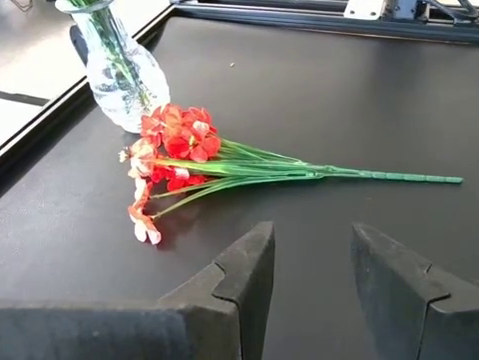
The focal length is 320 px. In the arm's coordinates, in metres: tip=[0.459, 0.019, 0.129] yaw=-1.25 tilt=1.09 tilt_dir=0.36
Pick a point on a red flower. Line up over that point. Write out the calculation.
Red flower: pixel (180, 150)
Going straight down, the gripper lands at: (318, 349)
Gap right in the image ≈ -0.110 m
Gap up in the image ≈ 0.149 m
Image right, in the arm's axes = (cos(yaw), sin(yaw)) = (cos(-1.25), sin(-1.25)) = (0.315, -0.949)
Image up, in the arm's axes = (-sin(yaw), cos(yaw)) = (0.949, 0.315)
Move = gap right × image right + gap up × image up = -0.110 × (0.315, -0.949) + 0.149 × (0.949, 0.315) = (0.107, 0.151) m
Target = tip + move = (0.459, 0.019) + (0.107, 0.151) = (0.566, 0.170) m
Length of the move = √(0.107² + 0.151²) = 0.185 m
Lined up to begin with (within 0.02 m)? 0.185 ≥ 0.02, so no
